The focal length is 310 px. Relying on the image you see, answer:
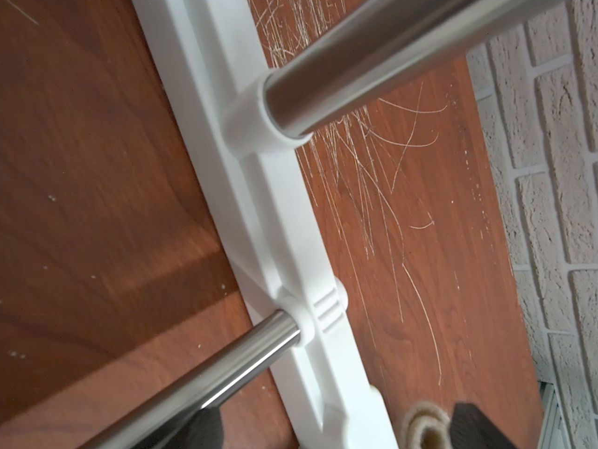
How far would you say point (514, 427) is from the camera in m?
0.364

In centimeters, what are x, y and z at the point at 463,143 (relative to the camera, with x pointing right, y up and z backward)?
(19.6, 8.9, -35.4)

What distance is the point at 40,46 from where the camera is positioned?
0.130 meters

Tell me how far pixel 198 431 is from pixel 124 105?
0.398ft

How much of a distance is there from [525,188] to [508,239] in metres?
0.083

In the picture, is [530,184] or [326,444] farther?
[530,184]

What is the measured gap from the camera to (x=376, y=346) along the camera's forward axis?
8.73 inches

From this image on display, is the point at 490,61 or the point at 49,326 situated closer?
the point at 49,326

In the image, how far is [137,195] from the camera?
0.142 meters

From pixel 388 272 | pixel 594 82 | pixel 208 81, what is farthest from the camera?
pixel 594 82

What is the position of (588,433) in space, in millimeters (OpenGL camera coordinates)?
(503, -340, -470)

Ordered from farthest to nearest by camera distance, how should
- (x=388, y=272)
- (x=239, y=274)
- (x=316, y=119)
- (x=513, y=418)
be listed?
(x=513, y=418) → (x=388, y=272) → (x=239, y=274) → (x=316, y=119)

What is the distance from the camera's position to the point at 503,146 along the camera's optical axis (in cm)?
42.7

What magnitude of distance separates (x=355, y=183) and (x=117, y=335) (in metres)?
0.163

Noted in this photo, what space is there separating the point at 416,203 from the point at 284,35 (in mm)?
164

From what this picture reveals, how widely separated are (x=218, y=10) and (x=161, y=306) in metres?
0.113

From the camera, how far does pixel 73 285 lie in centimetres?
12.6

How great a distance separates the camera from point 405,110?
281mm

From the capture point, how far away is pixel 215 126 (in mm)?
134

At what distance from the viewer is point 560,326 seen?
447mm

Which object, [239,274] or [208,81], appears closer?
[208,81]

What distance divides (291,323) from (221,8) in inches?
4.64

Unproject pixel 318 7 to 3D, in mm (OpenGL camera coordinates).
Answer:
(15, 140, -224)
